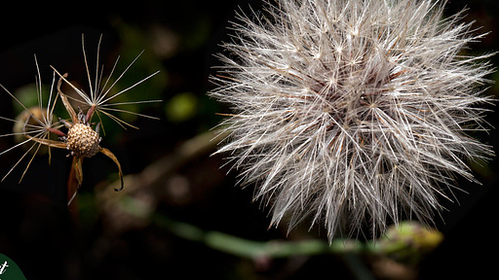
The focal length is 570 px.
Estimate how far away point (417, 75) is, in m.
0.077
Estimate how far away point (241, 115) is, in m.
0.080
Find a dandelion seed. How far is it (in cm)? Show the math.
Pixel: (353, 101)
Endpoints: (211, 93), (489, 101)
Size in the image = sqrt((489 - 211)^2 + (101 - 93)^2) = 278 px
Real size ≈ 3.9 cm
Depth = focal length * real size / size in the image = 570 * 3.9 / 278 = 8.0 cm
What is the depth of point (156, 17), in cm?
10.4
